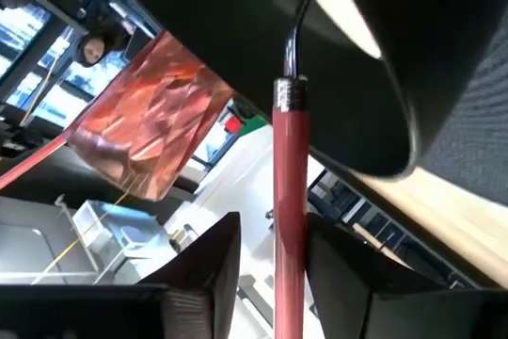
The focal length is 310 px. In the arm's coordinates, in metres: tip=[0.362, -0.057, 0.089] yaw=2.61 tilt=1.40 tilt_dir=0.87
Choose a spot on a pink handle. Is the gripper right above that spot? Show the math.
Pink handle: at (288, 197)
Spot straight below the gripper: (468, 29)
Offset right in the image ≈ -0.007 m
Offset up in the image ≈ 0.013 m, after correcting for the viewing angle (in raw pixels, the point is below the landing spot)
Image right, in the arm's axes = (cos(yaw), sin(yaw)) = (cos(2.61), sin(2.61)) = (-0.862, 0.507)
Image up, in the arm's axes = (-sin(yaw), cos(yaw)) = (-0.507, -0.862)
Move = offset right × image right + offset up × image up = -0.007 × (-0.862, 0.507) + 0.013 × (-0.507, -0.862) = (-0.001, -0.015) m
New position = tip + move = (0.362, -0.057) + (-0.001, -0.015) = (0.361, -0.072) m
Distance to move = √((-0.001)² + (-0.015)²) = 0.015 m
Lined up (within 0.02 m)? 0.015 < 0.02, so yes
